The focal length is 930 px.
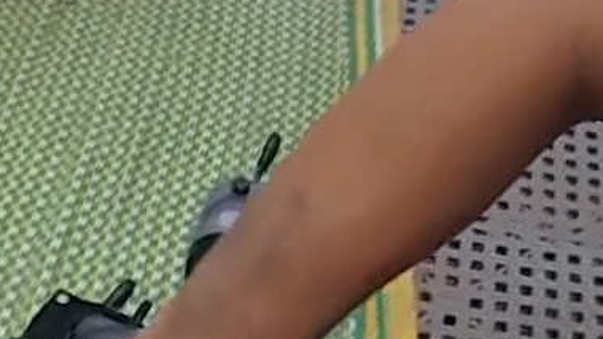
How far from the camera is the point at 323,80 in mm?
1016

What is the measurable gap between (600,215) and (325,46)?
1.162 feet

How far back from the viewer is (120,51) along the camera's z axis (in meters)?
1.04

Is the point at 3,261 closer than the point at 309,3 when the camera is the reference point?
Yes

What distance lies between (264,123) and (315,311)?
625 mm

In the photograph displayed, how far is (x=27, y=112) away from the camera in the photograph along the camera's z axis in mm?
974

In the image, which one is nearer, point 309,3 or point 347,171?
point 347,171

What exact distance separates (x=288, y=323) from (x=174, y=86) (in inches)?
26.90

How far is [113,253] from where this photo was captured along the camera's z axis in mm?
855

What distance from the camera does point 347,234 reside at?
0.35 metres

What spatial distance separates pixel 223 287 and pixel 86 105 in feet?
2.17

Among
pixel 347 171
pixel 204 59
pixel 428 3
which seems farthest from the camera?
pixel 428 3

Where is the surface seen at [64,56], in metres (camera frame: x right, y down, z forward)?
(-0.262, -0.124, 1.035)

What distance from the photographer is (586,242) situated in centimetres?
87.2

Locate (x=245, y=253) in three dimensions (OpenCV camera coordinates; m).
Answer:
(-0.022, 0.033, 0.363)

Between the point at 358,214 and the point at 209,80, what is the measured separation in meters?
0.69

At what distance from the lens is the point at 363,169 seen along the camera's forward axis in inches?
13.51

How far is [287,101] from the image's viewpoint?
3.266 feet

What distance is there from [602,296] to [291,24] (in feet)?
1.53

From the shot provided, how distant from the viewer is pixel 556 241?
873 mm

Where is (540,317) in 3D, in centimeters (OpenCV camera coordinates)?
(21.0, 13.0, 81.5)

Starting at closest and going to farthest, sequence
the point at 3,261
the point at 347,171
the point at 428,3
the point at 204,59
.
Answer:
the point at 347,171
the point at 3,261
the point at 204,59
the point at 428,3
